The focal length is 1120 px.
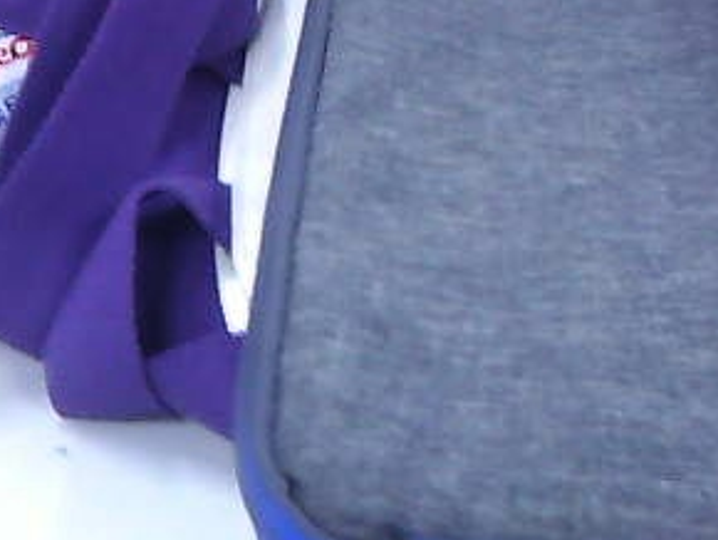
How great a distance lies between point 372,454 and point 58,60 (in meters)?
0.163

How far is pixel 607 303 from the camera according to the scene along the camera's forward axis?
23.6cm

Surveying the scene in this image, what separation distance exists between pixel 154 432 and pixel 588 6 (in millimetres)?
167

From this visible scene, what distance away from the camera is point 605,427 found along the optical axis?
0.212 metres

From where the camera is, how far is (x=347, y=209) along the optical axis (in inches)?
9.98

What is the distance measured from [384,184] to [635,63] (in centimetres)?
8.7

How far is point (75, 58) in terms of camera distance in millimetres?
313

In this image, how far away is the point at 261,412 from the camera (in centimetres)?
20.8

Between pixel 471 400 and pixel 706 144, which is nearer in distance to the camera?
pixel 471 400

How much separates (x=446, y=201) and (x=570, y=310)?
0.041 meters

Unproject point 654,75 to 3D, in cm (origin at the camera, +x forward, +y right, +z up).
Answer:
(29.5, 7.9, 5.2)

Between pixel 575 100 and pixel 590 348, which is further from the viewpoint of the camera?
pixel 575 100

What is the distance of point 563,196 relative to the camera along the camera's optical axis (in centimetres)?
26.0

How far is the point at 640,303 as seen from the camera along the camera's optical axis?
0.774 ft

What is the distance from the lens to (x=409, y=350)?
0.223 metres

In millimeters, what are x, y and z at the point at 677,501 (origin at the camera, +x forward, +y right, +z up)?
(201, 57, -42)

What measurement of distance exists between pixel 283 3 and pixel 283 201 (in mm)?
117

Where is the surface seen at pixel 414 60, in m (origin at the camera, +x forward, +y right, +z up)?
(0.296, 0.015, 0.055)

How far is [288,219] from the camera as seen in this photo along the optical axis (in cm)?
24.9
